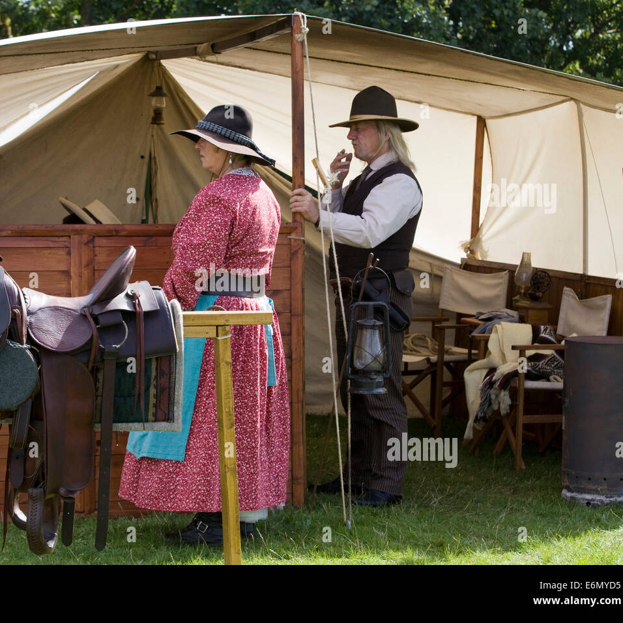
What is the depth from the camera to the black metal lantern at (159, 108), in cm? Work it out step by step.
Edge pixels: (159, 85), (154, 125)
Physical size across the line of sight ≈ 27.1 cm
Apparent size = √((159 − 154)² + (125 − 85)²) = 40 px
Focal length ≈ 940 px
Distance = focal length × physical size ÷ apparent size = 940 × 27.1 ÷ 40 = 636.9 cm
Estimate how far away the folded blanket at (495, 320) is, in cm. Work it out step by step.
Edge pixels: (475, 329), (521, 322)
Physical size across the line of sight ≈ 29.1 cm
Apparent size = √((521 − 475)² + (329 − 322)²) = 47 px
Distance = focal length × physical size ÷ apparent size = 940 × 29.1 ÷ 47 = 582.0 cm
